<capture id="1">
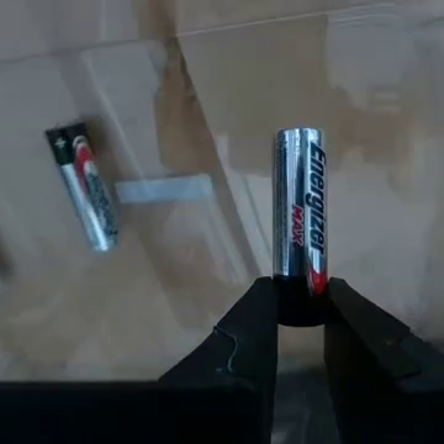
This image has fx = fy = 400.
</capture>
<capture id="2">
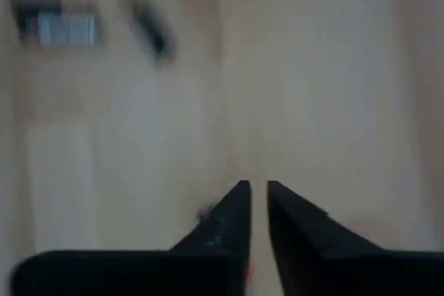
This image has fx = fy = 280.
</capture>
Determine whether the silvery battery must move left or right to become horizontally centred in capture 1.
left
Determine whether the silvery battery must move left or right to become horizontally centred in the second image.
right
